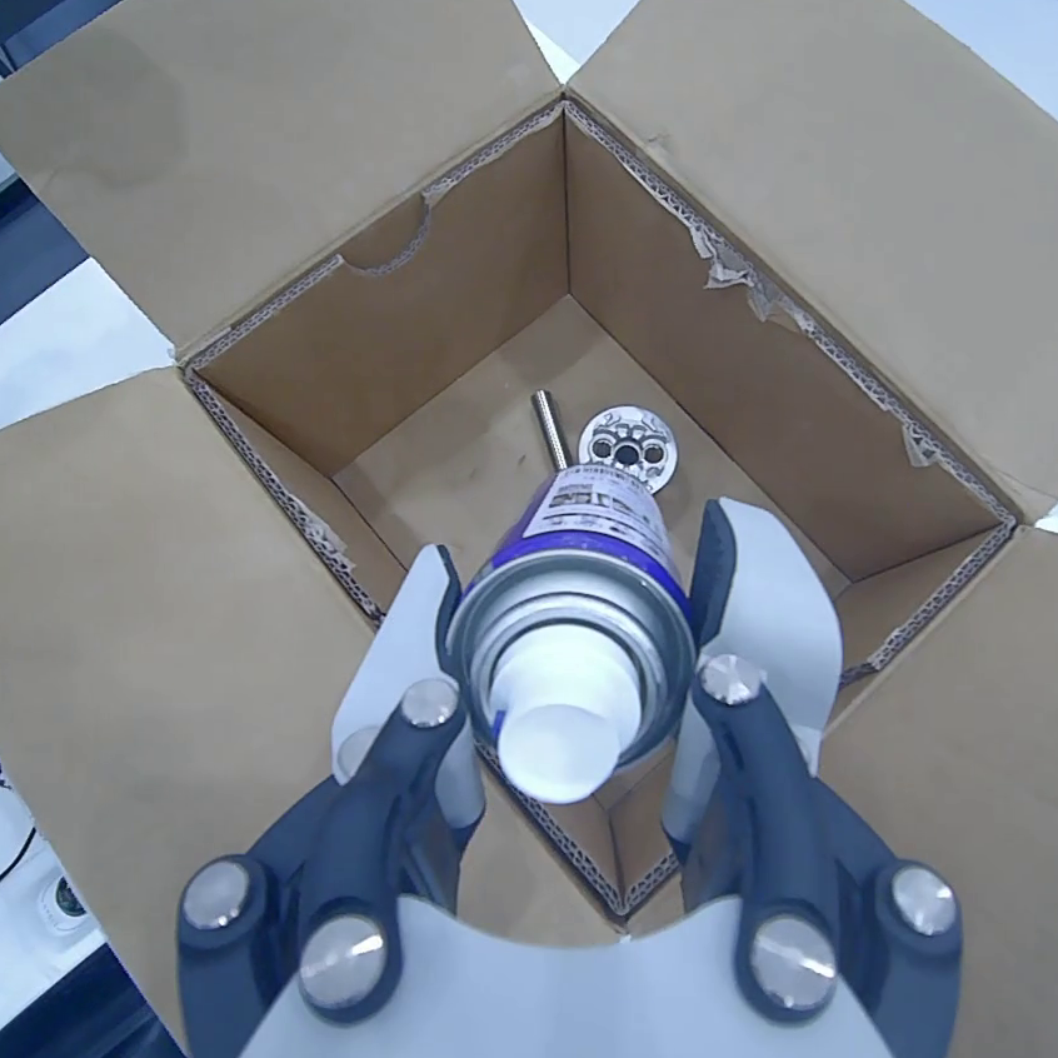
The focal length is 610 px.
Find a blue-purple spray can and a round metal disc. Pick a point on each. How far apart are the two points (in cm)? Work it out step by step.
Blue-purple spray can: at (598, 518), depth ≈ 11.2 cm
Round metal disc: at (629, 444), depth ≈ 36.0 cm
Gap in the image plane ≈ 4.8 cm
Depth gap = 36.0 - 11.2 = 24.8 cm
Straight-line distance = sqrt(gap in the image plane^2 + depth gap^2) = sqrt(4.8^2 + 24.8^2) = 25.3 cm
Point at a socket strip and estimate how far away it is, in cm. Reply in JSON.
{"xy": [58, 903], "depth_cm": 58.4}
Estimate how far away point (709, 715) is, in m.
0.086
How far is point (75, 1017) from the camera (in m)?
0.616
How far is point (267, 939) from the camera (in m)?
0.067
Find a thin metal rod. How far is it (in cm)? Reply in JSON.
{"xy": [549, 428], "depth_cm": 40.4}
